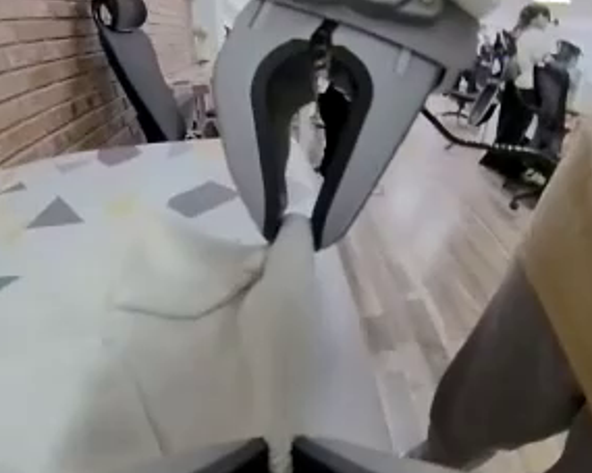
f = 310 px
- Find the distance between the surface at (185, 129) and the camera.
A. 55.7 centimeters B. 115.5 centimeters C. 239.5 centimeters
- B
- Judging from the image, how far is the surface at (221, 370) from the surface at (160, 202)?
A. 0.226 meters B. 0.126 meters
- A
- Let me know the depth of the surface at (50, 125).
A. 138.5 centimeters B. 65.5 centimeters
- B
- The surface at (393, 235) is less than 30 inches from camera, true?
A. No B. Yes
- A
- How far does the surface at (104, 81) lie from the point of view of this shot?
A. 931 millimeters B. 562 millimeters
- A
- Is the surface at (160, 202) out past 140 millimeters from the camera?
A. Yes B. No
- A
